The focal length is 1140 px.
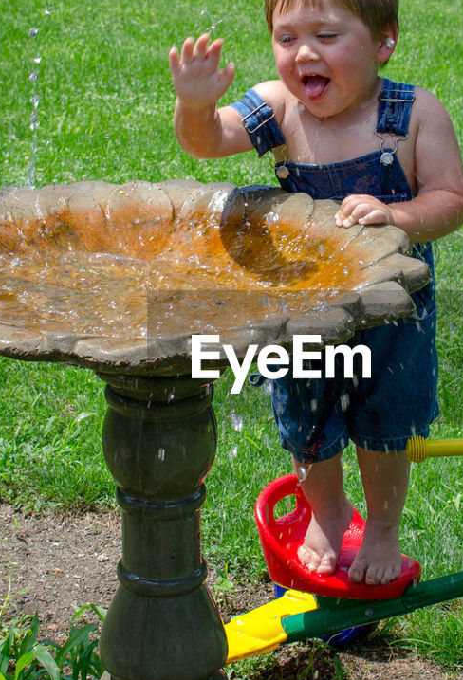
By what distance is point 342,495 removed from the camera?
2.63m

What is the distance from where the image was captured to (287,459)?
10.9ft

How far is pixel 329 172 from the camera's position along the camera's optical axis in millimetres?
2383

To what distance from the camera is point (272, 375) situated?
2148 millimetres

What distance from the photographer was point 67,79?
7119 millimetres

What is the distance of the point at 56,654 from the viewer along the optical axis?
94.7 inches

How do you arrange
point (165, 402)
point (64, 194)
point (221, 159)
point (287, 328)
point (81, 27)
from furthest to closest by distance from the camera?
point (81, 27), point (221, 159), point (64, 194), point (165, 402), point (287, 328)

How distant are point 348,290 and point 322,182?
636 millimetres

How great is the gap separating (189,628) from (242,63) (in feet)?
18.9

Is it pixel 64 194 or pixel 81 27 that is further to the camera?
pixel 81 27

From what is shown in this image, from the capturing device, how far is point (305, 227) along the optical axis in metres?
2.19

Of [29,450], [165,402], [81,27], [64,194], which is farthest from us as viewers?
[81,27]

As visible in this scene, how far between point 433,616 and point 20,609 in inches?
38.9

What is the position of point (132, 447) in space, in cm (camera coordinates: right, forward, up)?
(-17, 197, -19)

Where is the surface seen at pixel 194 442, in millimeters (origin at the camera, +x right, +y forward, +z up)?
(-65, 1978, -178)

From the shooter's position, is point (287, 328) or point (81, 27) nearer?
point (287, 328)

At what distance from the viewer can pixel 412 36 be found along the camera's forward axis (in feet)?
28.1

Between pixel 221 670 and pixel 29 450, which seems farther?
pixel 29 450

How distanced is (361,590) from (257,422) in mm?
1222

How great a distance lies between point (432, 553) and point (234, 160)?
3.27 meters

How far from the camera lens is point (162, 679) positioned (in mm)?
2028

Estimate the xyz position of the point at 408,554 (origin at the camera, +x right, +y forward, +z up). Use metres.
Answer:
(0.45, 2.85, -0.54)

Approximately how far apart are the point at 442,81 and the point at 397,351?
5.36m
